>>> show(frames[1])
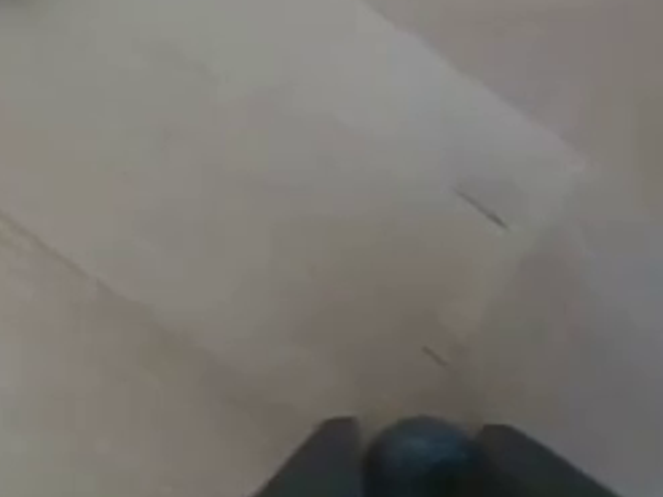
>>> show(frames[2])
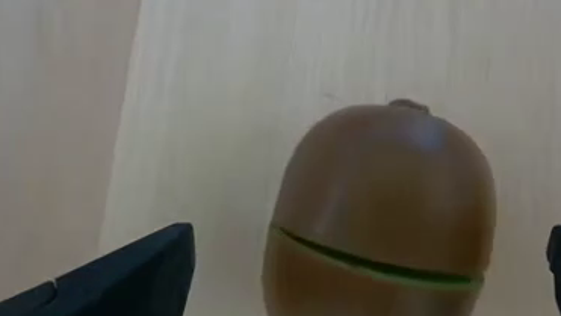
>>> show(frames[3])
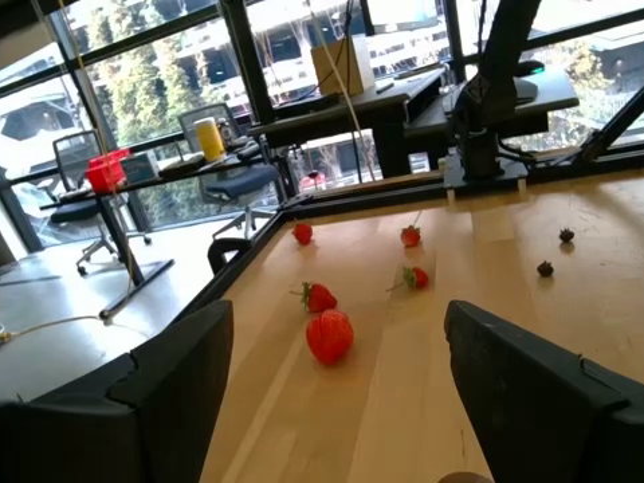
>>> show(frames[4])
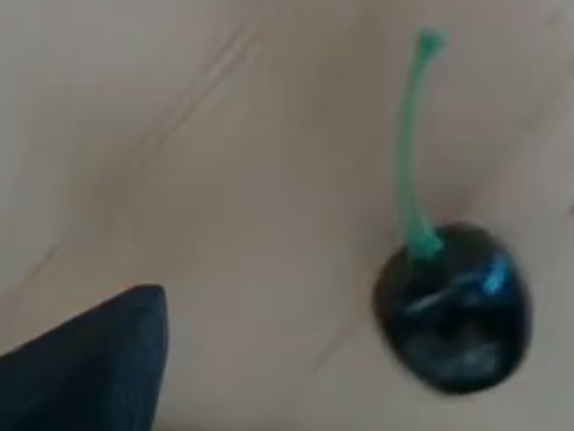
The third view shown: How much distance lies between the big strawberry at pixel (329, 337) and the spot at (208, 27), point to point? Roughly 128.5 inches.
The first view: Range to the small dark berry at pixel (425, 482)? Roughly 3.9 inches.
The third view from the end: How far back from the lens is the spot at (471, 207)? Roughly 3.7 inches.
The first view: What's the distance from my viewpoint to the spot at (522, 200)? Roughly 4.1 inches.
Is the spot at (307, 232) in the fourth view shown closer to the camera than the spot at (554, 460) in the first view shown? No.
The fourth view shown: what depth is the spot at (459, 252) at Roughly 4.3 inches.
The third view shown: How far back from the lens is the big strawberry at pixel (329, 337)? Roughly 15.8 inches.
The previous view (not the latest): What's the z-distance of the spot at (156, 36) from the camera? Roughly 125.2 inches.
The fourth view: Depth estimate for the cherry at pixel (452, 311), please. Roughly 4.2 inches.
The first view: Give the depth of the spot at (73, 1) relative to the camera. Roughly 4.3 inches.
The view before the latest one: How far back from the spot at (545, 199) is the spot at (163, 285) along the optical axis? Roughly 81.9 inches.
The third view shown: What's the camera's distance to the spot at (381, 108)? Roughly 41.6 inches.
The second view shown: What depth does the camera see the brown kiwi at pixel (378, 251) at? Roughly 3.6 inches.
